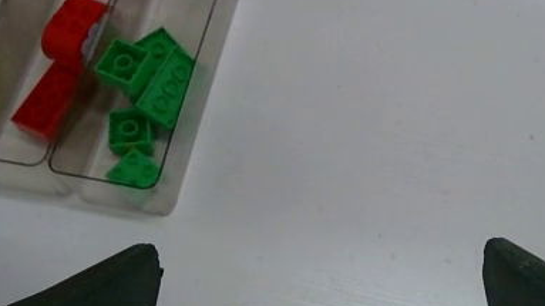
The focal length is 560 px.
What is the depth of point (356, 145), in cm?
47.3
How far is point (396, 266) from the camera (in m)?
0.44
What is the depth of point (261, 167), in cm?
45.9
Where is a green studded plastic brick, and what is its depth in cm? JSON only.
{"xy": [130, 127], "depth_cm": 44.5}
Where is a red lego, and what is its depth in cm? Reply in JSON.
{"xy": [67, 30], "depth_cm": 44.6}
